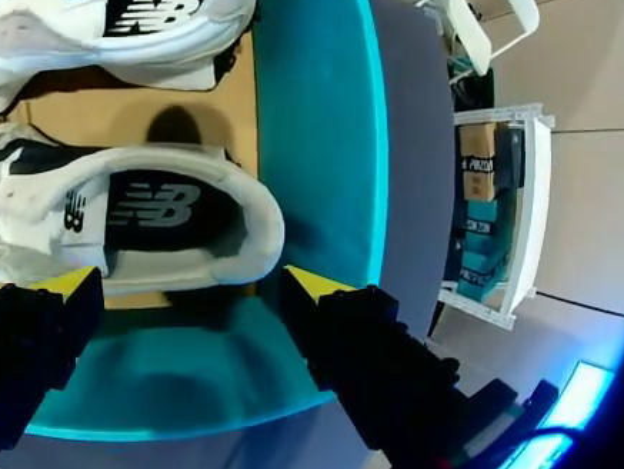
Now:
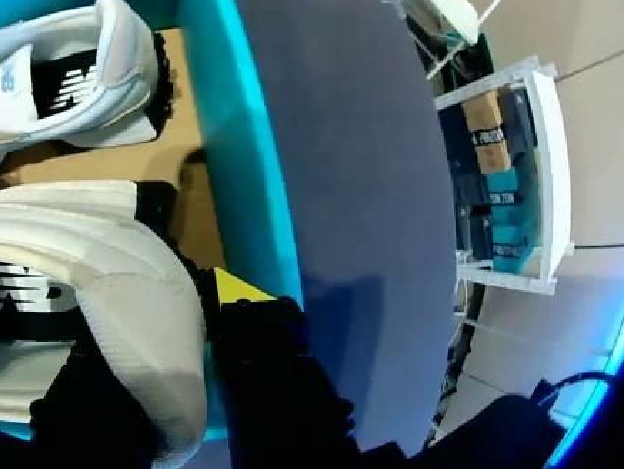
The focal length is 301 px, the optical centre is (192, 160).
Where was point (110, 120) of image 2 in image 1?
[189, 58]
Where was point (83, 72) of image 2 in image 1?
[154, 0]
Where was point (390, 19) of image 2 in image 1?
[431, 31]
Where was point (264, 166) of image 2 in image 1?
[377, 139]
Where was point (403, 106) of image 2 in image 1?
[429, 115]
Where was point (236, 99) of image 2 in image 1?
[350, 68]
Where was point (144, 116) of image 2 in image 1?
[212, 63]
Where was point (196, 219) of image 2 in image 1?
hidden
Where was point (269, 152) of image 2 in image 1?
[382, 126]
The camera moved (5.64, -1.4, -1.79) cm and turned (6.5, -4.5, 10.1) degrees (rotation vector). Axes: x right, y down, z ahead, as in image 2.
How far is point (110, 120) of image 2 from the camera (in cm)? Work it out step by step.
Same point in image 1: (189, 58)
Lens distortion: small
Corrected for the turn = (189, 58) rotated by (-6.5, 4.5, -10.1) degrees = (198, 95)
Shift in x = 198 - 110 = 88 px
Pixels from centre = 198 - 192 = 6 px
Depth = (focal length * move right - pixels from centre * move ahead) / shift = (301 * 5.64 - 6 * (-1.79)) / 88 = (1697.64 - (-10.74)) / 88 = 1708.38 / 88 = 19.4 cm
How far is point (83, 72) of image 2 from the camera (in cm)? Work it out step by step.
Same point in image 1: (154, 0)
Lens distortion: too large to triangulate
Estimated depth ≈ 21.5 cm
